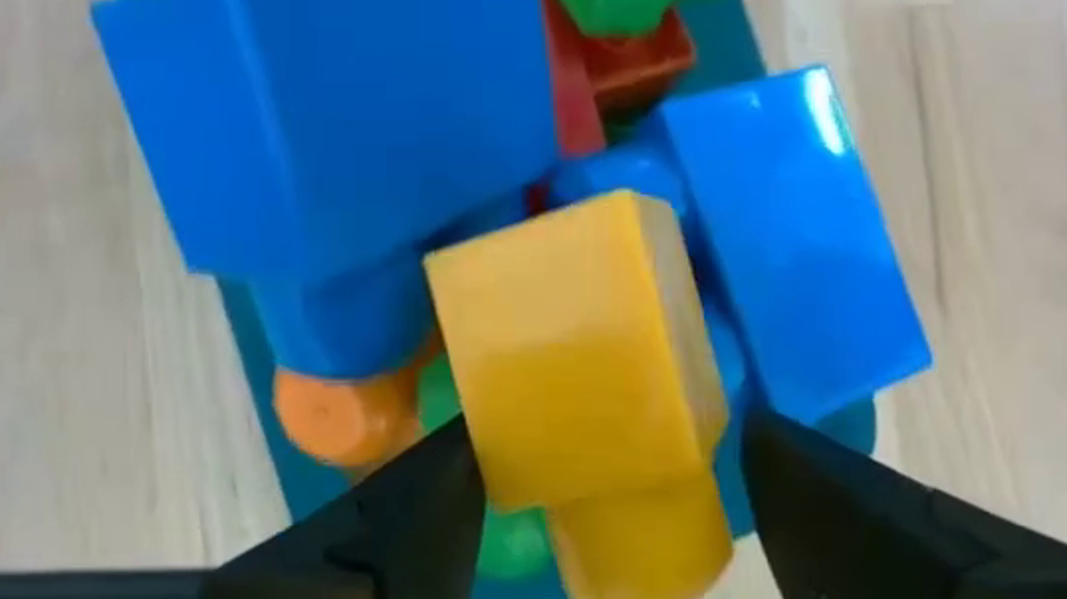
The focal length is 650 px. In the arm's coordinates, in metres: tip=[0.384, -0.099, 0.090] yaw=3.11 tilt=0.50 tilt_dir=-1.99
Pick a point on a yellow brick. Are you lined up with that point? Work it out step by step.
Yellow brick: at (576, 383)
Where the gripper would land: (609, 429)
Error right in the picture ≈ -0.012 m
Error up in the picture ≈ 0.008 m
Picture right, in the arm's axes = (cos(yaw), sin(yaw)) = (cos(3.11), sin(3.11)) = (-1.000, 0.032)
Picture up, in the arm's axes = (-sin(yaw), cos(yaw)) = (-0.032, -1.000)
Move = error right × picture right + error up × picture up = -0.012 × (-1.000, 0.032) + 0.008 × (-0.032, -1.000) = (0.012, -0.008) m
Target = tip + move = (0.384, -0.099) + (0.012, -0.008) = (0.396, -0.107) m
Length of the move = √(0.012² + (-0.008)²) = 0.014 m
Lined up (within 0.02 m)? 0.014 < 0.02, so yes
